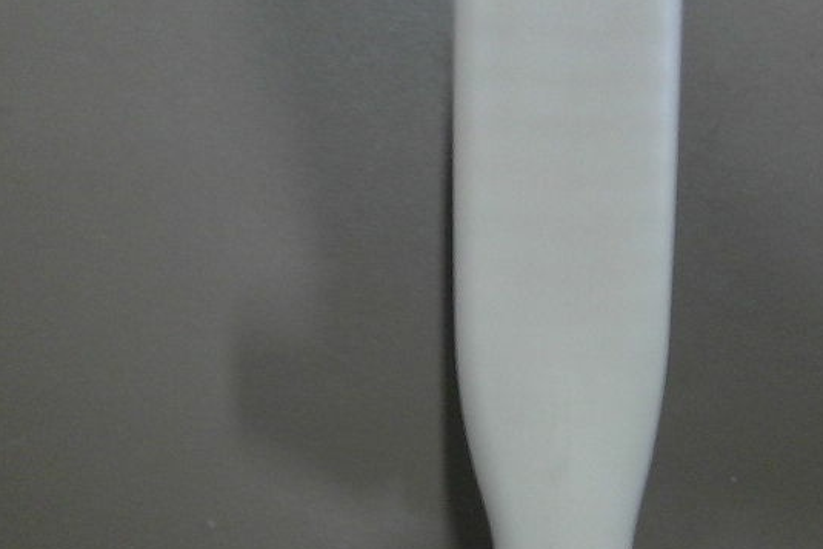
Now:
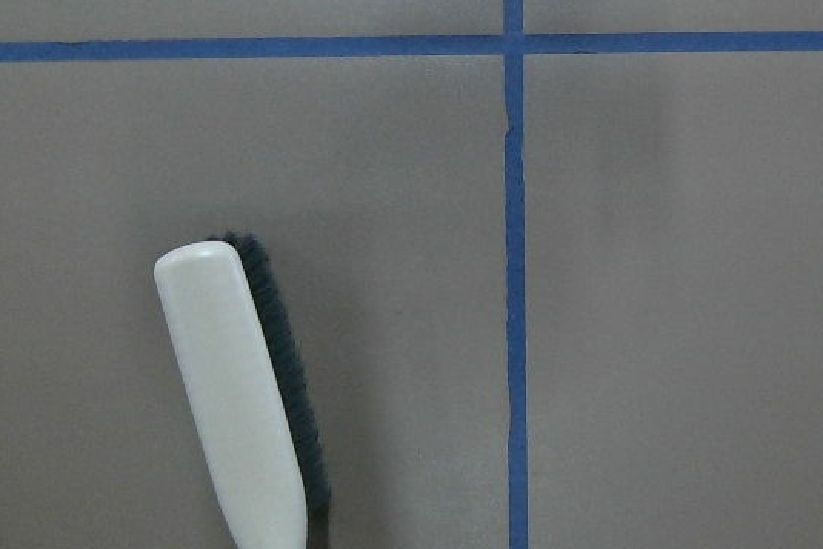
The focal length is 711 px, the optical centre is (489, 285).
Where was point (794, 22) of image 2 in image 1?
out of view
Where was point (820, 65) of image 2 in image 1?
out of view
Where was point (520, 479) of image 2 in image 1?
out of view
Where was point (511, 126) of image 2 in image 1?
out of view
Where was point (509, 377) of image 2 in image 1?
out of view
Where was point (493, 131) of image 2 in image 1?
out of view
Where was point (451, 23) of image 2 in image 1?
out of view
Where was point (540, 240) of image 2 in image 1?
out of view
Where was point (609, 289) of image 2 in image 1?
out of view
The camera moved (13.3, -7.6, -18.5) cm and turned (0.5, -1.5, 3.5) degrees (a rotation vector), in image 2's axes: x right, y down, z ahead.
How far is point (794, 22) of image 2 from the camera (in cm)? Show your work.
Same point in image 1: out of view, so can't triangulate
Depth ≈ 36.4 cm
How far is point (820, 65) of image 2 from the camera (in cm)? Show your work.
Same point in image 1: out of view, so can't triangulate
Depth ≈ 36.6 cm
